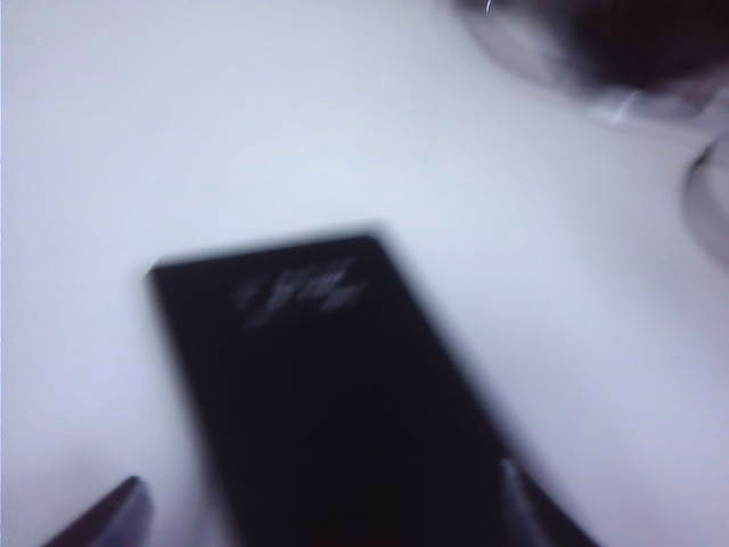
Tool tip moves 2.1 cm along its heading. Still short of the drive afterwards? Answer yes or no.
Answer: yes
